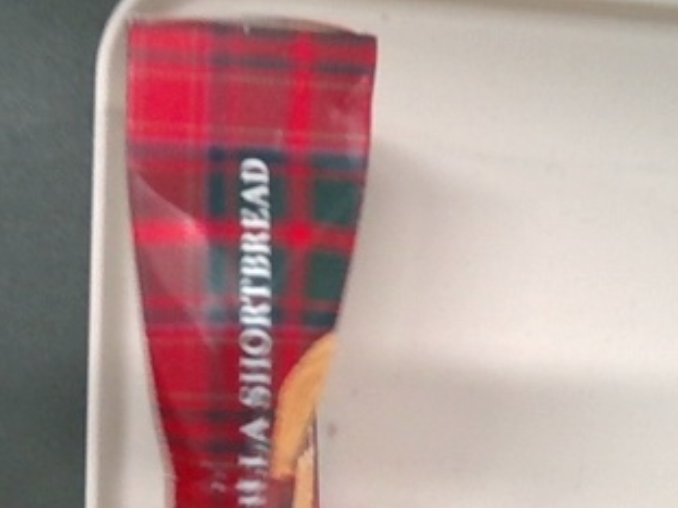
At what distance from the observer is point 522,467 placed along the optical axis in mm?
252

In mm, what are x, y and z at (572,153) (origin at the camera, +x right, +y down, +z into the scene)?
(68, -29, 255)

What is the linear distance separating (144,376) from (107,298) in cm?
2.4

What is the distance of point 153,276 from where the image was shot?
0.126 m

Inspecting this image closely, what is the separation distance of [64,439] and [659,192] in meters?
0.189

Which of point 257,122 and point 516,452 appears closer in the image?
point 257,122

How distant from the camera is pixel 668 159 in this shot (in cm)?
26.1

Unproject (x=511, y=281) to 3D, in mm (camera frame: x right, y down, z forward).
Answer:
(50, 8, 251)

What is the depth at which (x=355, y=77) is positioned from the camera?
0.133m

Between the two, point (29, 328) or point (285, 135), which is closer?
point (285, 135)

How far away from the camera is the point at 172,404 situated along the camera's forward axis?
5.01 inches

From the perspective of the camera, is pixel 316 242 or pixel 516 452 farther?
pixel 516 452

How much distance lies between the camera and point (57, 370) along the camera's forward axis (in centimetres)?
22.7

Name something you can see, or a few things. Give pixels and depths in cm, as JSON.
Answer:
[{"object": "box", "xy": [246, 372], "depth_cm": 12.6}]

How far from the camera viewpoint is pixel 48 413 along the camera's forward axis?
0.227 metres

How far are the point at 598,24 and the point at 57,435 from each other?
196 mm

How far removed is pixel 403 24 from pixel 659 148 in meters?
0.086

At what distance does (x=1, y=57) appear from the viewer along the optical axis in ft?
0.735
